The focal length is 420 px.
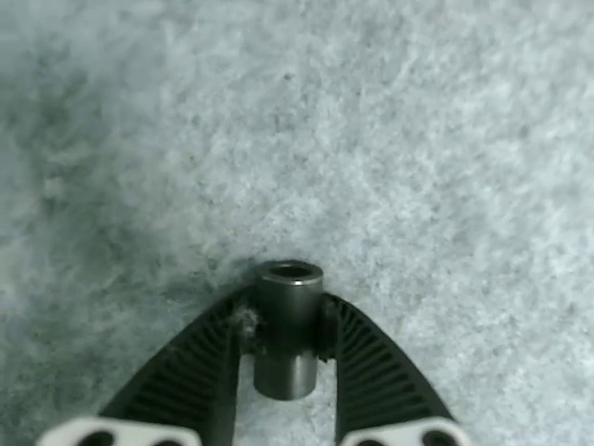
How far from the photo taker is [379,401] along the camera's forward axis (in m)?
0.083

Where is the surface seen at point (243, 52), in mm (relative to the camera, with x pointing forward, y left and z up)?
(104, 16, 42)

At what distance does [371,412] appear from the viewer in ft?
0.265

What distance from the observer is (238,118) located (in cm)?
10.8

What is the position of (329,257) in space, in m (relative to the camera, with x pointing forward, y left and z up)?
(0.113, -0.006, -0.009)

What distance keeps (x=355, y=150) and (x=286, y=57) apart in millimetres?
28

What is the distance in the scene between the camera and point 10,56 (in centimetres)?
11.1

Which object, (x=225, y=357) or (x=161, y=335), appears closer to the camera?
(x=225, y=357)

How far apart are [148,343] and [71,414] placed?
0.038 meters

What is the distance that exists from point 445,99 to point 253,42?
0.049 meters

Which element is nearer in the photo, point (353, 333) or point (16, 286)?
point (353, 333)

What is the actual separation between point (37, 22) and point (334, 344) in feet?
0.368

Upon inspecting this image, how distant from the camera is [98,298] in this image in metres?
0.123

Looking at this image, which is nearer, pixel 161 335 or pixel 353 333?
pixel 353 333

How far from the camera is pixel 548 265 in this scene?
107mm

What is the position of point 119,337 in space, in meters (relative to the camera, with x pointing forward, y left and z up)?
(0.125, 0.056, -0.034)

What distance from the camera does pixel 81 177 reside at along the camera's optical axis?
11.6 cm

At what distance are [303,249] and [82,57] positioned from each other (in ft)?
0.250

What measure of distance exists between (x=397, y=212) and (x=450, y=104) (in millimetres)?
29

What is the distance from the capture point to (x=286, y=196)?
0.111m

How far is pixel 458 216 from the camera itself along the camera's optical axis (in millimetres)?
107
